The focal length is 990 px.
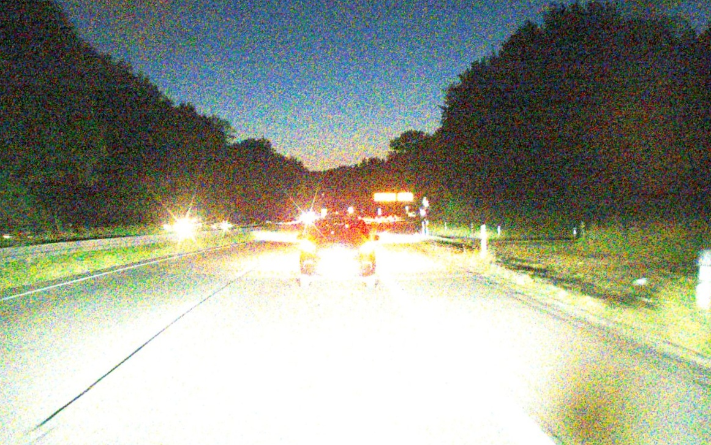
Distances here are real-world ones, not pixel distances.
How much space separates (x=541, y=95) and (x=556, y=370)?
68.3m

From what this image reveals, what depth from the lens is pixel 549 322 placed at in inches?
600

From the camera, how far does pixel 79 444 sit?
22.2ft

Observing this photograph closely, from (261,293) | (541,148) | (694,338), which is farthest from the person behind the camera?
(541,148)

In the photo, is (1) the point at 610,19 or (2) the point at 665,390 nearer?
(2) the point at 665,390

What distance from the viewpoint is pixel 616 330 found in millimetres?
14540

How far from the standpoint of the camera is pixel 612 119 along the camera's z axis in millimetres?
69385

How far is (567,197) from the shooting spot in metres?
74.6

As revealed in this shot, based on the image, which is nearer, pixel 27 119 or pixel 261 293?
pixel 261 293

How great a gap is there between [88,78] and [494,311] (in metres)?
64.4

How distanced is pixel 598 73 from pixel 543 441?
216 feet

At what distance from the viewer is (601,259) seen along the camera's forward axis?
1359 inches

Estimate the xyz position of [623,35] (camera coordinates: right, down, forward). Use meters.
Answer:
(20.56, -13.65, 76.19)

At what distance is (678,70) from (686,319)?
65662 millimetres

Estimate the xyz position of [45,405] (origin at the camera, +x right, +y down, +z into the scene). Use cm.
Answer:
(-254, 142, 805)

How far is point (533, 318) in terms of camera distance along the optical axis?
1578cm

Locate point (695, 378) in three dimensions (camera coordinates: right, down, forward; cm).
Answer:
(343, 150, 1008)

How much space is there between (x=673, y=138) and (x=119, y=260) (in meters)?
45.3

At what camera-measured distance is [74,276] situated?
2488 cm

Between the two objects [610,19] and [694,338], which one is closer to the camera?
[694,338]

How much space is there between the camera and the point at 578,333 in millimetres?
13793

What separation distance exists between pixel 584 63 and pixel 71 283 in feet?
186

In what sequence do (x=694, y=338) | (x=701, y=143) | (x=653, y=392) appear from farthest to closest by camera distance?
(x=701, y=143), (x=694, y=338), (x=653, y=392)
